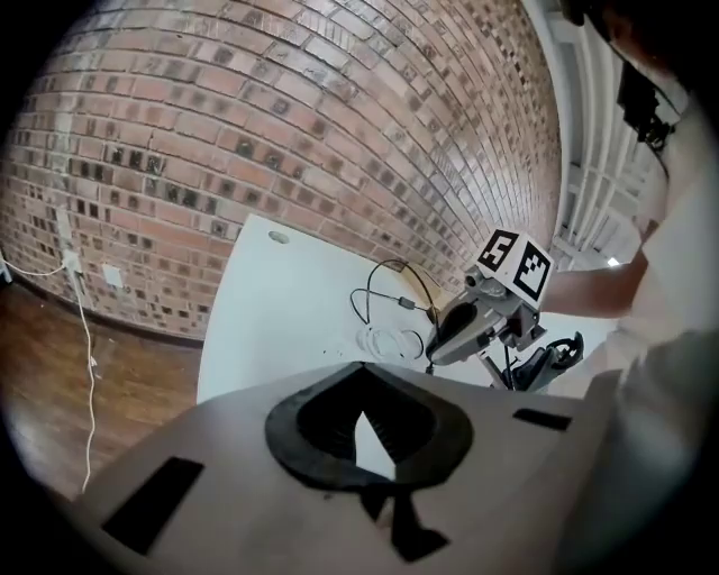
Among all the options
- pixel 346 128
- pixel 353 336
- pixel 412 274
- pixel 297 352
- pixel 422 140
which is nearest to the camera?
pixel 297 352

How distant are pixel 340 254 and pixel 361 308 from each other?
0.248 metres

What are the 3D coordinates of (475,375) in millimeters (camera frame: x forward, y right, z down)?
(437, 366, 301)

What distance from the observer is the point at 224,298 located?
19.3 cm

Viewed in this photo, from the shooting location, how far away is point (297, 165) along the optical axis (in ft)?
1.252

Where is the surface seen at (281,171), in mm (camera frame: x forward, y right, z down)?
(375, -205, -286)

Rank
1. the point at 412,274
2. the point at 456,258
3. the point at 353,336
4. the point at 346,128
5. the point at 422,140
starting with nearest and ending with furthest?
the point at 353,336 → the point at 346,128 → the point at 422,140 → the point at 412,274 → the point at 456,258

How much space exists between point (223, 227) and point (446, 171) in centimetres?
78.3

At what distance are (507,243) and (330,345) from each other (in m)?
0.273

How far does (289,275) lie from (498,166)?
3.344ft

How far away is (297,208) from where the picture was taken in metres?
0.458

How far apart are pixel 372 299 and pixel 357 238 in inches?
10.40

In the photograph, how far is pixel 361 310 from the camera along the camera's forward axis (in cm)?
36.9

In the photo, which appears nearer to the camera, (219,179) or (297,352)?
(297,352)

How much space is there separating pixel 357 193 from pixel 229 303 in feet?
1.507

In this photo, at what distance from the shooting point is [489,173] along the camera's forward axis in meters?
0.610

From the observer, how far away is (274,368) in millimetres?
169

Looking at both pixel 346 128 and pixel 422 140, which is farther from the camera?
pixel 422 140

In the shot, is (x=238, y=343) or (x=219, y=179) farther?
(x=219, y=179)

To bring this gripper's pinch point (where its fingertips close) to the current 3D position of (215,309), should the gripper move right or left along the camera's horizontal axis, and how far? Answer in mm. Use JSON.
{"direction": "left", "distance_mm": 189}

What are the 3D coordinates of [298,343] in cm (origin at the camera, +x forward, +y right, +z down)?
(21.5, -8.4, 8.4)

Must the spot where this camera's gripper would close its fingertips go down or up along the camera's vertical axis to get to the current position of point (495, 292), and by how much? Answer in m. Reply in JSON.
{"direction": "up", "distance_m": 0.039}

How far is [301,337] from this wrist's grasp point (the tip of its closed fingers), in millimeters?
149

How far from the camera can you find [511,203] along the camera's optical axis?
0.817 meters

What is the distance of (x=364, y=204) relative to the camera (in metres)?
0.530

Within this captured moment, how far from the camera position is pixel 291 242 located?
422 millimetres

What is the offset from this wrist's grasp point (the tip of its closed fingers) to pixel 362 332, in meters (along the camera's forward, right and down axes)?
(0.184, -0.004, 0.039)
